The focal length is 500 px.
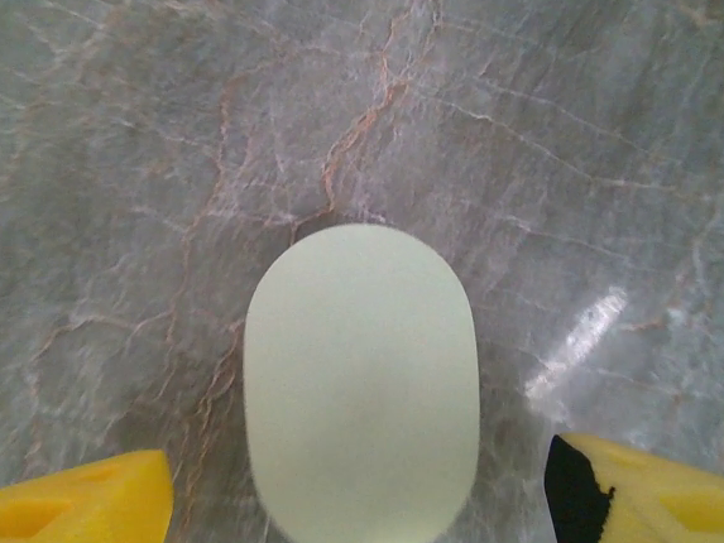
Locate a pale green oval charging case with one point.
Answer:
(363, 390)

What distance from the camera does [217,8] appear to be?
10.4cm

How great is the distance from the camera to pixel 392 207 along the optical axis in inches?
4.25

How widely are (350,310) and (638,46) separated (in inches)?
3.47

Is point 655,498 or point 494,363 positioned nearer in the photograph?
point 655,498

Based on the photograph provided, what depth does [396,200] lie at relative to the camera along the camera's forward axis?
108 mm

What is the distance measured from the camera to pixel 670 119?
0.370 ft

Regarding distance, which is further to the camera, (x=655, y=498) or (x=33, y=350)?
(x=33, y=350)

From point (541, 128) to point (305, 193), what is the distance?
0.177ft

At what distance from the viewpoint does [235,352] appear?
10.6cm

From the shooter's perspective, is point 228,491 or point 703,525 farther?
point 228,491

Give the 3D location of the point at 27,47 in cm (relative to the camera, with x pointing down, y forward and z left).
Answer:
(-4.6, 10.1, 6.9)

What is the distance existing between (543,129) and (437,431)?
0.226 feet

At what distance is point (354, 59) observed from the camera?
0.350ft

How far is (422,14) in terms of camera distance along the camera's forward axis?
0.11 metres

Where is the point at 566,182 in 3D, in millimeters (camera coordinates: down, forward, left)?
(-20, 111, -45)

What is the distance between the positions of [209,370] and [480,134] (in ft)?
0.26

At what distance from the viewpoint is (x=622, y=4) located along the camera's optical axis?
11.1 cm
